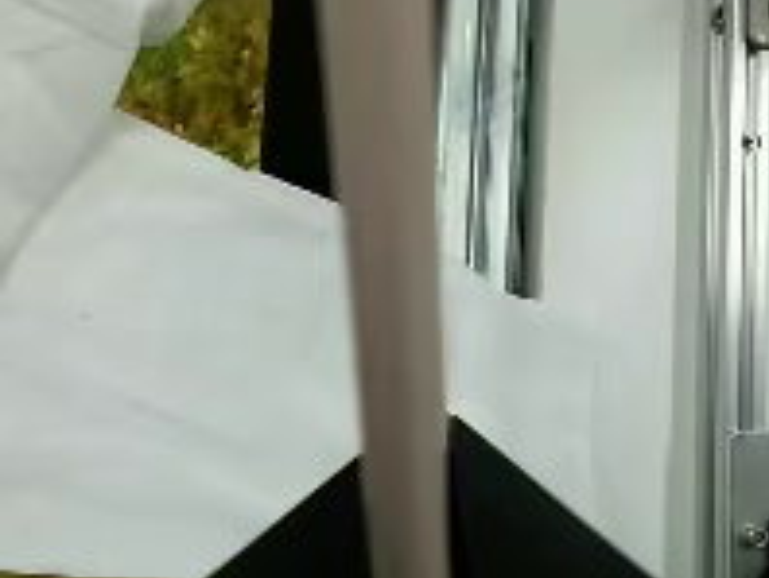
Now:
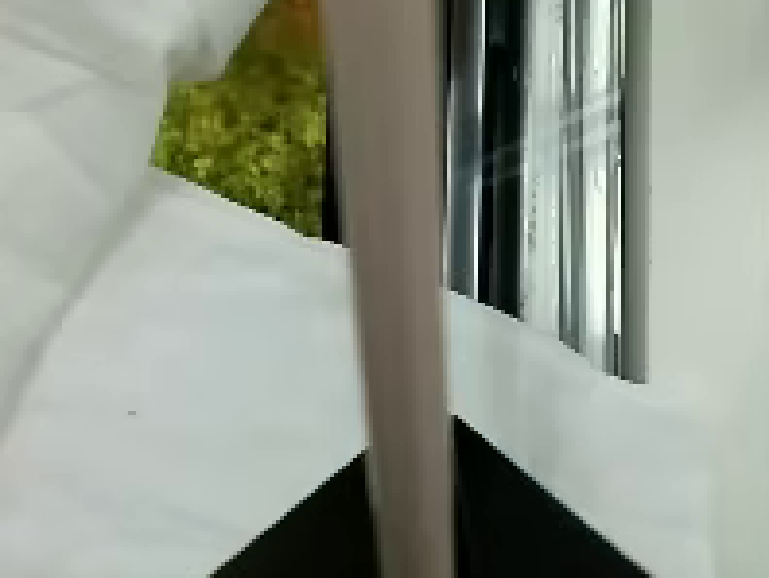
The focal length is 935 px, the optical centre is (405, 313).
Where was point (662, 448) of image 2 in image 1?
[553, 358]
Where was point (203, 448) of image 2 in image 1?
[157, 347]
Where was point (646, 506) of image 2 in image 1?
[539, 407]
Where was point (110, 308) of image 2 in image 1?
[77, 227]
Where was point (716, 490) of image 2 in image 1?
[600, 396]
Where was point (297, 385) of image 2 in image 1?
[237, 297]
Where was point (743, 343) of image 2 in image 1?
[627, 272]
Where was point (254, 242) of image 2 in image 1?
[201, 174]
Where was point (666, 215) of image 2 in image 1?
[562, 160]
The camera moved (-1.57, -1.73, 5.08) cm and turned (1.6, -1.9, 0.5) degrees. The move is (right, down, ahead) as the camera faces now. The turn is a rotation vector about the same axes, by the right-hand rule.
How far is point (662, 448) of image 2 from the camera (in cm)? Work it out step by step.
Match in image 1: (553, 358)
Lens distortion: small
Corrected for the turn = (553, 358) rotated by (-1.6, 1.9, -0.5) degrees = (586, 383)
Disparity in x = 586 − 662 = -76 px
Pixels from centre = 586 − 405 = 181 px
Depth = (focal length × move right − pixels from centre × move ahead) / disparity = (935 × (-1.57) − 181 × 5.08) / (-76) = (-1467.95 − 919.48) / (-76) = -2387.43 / (-76) = 31.4 cm
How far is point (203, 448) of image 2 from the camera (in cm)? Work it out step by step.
Match in image 1: (157, 347)
Lens distortion: small
Corrected for the turn = (157, 347) rotated by (-1.6, 1.9, -0.5) degrees = (190, 375)
Disparity in y = 375 − 448 = -73 px
Pixels from centre = 375 − 313 = 62 px
Depth = (focal length × move down − pixels from centre × move ahead) / disparity = (935 × (-1.73) − 62 × 5.08) / (-73) = (-1617.55 − 314.96) / (-73) = -1932.51 / (-73) = 26.5 cm
